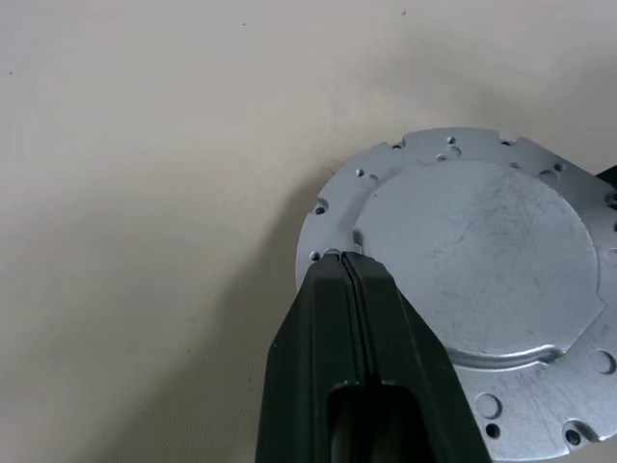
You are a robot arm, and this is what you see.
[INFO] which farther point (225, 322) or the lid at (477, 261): point (225, 322)
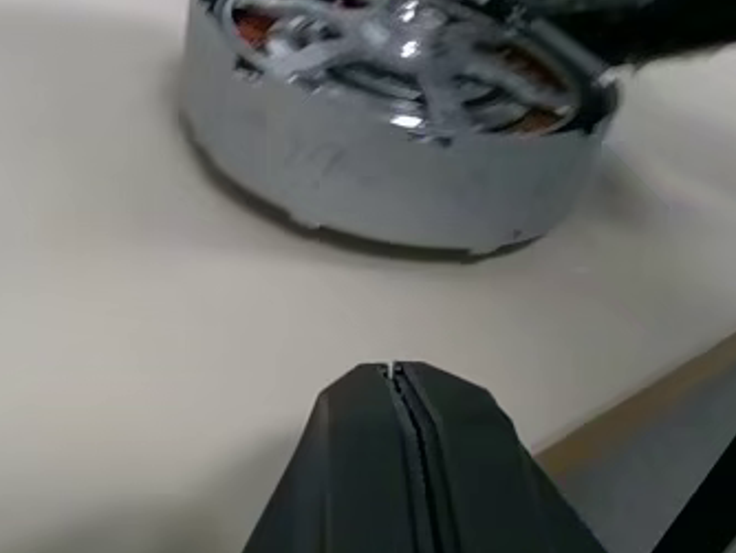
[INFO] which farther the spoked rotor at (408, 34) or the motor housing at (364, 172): the spoked rotor
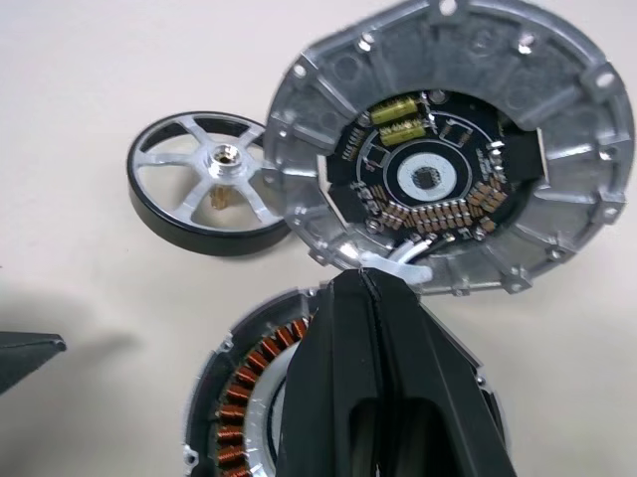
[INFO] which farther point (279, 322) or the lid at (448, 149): point (279, 322)
